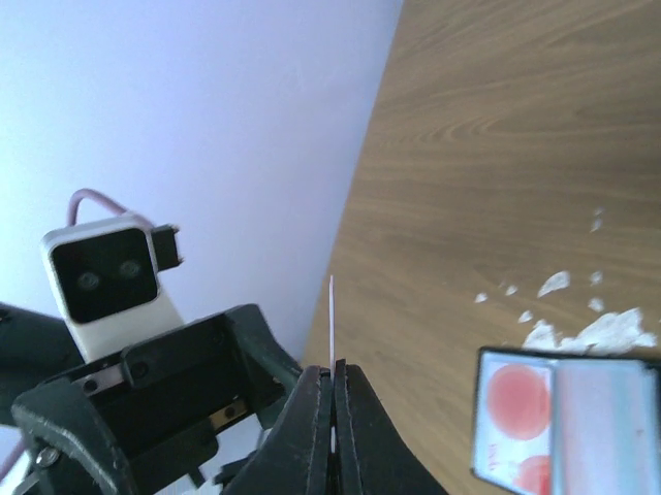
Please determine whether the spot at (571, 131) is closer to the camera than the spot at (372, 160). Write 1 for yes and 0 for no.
1

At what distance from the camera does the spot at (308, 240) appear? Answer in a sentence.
In this image, the depth of the spot at (308, 240) is roughly 71.3 cm.

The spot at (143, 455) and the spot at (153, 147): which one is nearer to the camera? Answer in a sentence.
Comparing the spot at (143, 455) with the spot at (153, 147), the nearer to the camera is the spot at (143, 455).

